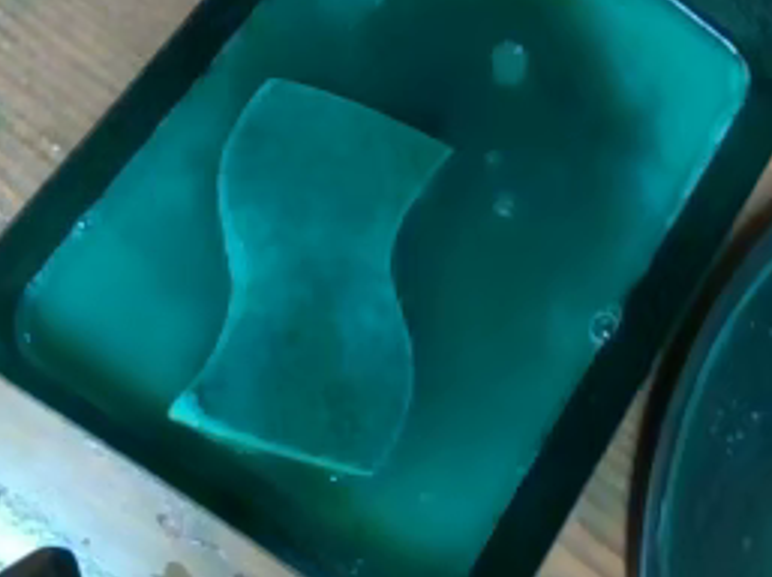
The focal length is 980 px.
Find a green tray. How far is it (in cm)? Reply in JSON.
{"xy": [22, 290], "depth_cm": 30.5}
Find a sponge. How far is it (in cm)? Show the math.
Position in the image: (301, 283)
Endpoints: (281, 455), (350, 100)
Span in the image = √((350 - 281)² + (455 - 100)²) = 362 px
Actual span ≈ 12.4 cm
Depth = focal length × actual span / span in the image = 980 × 12.4 / 362 = 33.6 cm
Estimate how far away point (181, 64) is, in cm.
32.4
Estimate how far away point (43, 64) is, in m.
0.321
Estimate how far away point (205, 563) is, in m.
0.310
